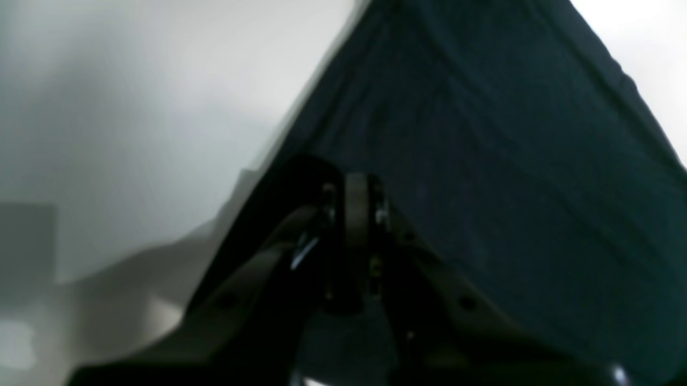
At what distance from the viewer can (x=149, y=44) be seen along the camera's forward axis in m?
0.12

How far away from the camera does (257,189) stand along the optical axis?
13.7 centimetres

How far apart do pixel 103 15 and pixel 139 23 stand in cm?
1.2

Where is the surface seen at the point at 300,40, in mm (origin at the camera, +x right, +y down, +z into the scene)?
(-25, -80, 149)

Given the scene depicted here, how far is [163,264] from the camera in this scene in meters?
0.12

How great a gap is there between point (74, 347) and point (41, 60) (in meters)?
0.11

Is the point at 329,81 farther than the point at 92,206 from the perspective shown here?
Yes

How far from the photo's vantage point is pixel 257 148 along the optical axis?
0.14m

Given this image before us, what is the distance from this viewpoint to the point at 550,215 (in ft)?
0.74

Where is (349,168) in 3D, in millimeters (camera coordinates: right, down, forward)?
(0, -15, 161)

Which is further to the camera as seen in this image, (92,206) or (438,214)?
(438,214)

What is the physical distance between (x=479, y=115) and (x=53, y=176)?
0.23 metres

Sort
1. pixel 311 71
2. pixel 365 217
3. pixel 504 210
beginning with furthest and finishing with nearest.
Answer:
1. pixel 504 210
2. pixel 311 71
3. pixel 365 217

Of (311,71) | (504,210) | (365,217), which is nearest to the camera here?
(365,217)

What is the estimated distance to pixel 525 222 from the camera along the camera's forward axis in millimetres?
216

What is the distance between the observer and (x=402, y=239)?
83 mm

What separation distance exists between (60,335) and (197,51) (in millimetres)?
125

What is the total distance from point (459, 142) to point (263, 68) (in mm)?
132

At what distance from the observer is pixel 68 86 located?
11.0 centimetres

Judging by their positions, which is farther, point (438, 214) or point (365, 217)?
point (438, 214)

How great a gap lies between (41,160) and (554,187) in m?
0.30

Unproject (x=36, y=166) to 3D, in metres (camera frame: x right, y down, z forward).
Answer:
(-0.116, -0.011, 0.106)

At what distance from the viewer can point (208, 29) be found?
0.13 metres
